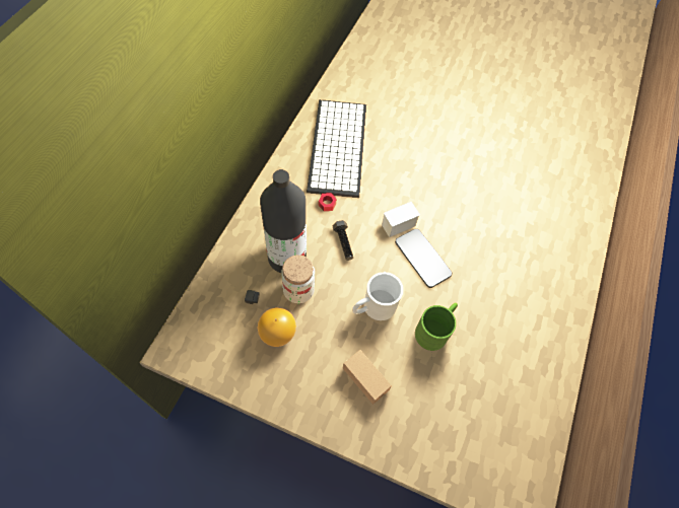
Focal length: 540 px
Operator: How far is the phone at (423, 258) from where the picture was taken?
1. 124 cm 2. 198 cm
Robot: 1. 124 cm
Operator: What's the depth to the mug at (436, 325)?
1. 179 cm 2. 116 cm 3. 76 cm 4. 49 cm
Robot: 2. 116 cm
Operator: Find the depth of point (210, 316).
1. 115 cm 2. 63 cm
Robot: 1. 115 cm
Operator: Estimate how far from the lens the bottle at (283, 220) is.
1. 101 cm 2. 149 cm
Robot: 1. 101 cm
